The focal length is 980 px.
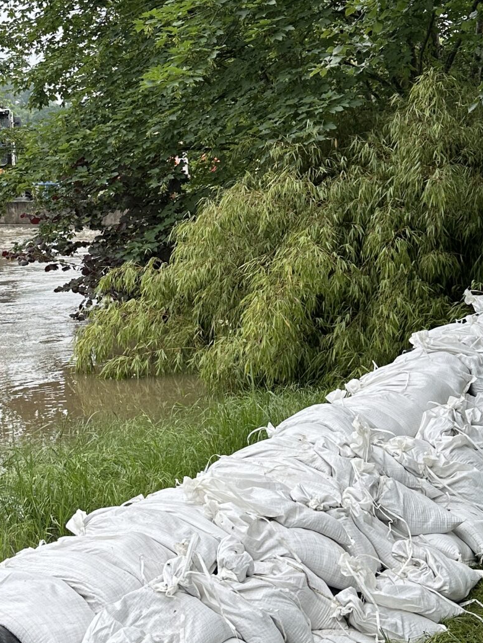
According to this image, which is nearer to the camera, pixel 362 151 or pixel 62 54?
pixel 362 151

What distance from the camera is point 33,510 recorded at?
412 centimetres

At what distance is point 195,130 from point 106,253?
1.96 m

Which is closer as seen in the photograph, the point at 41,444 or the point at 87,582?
the point at 87,582

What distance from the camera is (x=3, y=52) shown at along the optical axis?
34.6 ft

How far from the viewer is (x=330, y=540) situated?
2980 mm

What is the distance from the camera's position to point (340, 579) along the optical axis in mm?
2915

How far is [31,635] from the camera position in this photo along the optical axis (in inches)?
87.7

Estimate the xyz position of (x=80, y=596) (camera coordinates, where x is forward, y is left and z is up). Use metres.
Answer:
(2.36, 0.37, -0.63)

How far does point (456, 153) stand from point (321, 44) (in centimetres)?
165

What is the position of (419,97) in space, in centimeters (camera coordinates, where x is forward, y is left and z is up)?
(670, -124, 156)

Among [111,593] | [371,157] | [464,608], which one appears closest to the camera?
[111,593]

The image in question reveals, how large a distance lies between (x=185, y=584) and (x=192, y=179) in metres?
6.55

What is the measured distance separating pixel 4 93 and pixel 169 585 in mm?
10572

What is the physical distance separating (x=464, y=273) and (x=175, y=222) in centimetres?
313

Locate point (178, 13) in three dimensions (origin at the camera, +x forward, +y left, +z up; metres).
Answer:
(7.33, 0.48, 2.37)

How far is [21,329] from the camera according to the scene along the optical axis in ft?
34.6

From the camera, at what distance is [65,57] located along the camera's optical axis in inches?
387

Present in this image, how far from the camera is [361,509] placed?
123 inches

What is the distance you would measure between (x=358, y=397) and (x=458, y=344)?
926 mm

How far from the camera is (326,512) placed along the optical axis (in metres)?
3.04

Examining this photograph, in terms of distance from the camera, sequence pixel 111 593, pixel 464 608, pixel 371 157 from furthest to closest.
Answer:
pixel 371 157 > pixel 464 608 > pixel 111 593

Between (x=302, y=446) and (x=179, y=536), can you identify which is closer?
(x=179, y=536)
